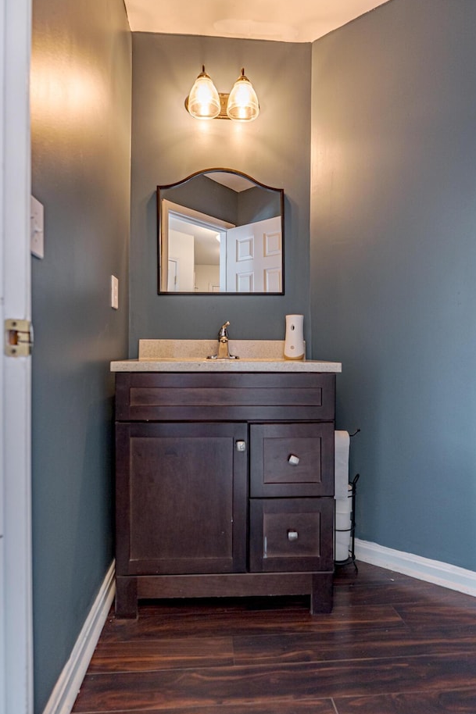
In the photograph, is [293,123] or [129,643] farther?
[293,123]

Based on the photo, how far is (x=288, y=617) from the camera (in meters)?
1.33

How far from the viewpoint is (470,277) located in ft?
4.89

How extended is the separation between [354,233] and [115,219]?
1037 millimetres

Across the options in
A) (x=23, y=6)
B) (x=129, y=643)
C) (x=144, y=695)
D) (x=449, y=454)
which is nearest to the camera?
(x=23, y=6)

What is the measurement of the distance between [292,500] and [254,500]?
130 mm

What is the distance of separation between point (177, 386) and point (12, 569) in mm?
687

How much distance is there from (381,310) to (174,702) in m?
1.52

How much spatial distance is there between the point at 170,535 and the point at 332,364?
2.58 ft

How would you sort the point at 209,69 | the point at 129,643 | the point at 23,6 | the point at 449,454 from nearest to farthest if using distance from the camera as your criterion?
the point at 23,6 → the point at 129,643 → the point at 449,454 → the point at 209,69

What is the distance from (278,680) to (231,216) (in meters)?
1.75

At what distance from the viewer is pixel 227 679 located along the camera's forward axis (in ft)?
3.50

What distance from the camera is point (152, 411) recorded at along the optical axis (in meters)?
1.29

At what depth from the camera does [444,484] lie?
156 cm

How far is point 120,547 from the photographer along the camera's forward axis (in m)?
1.28

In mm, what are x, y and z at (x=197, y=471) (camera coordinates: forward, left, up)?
(1303, 135, -382)

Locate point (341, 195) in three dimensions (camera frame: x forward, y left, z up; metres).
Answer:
(1.80, -0.48, 0.75)

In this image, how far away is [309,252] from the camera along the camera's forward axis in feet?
6.20

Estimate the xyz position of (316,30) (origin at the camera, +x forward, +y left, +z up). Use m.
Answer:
(1.81, -0.37, 1.51)

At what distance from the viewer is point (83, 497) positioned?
3.76ft

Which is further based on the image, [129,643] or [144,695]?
[129,643]

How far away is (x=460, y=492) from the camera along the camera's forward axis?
1.52m

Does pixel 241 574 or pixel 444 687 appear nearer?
pixel 444 687
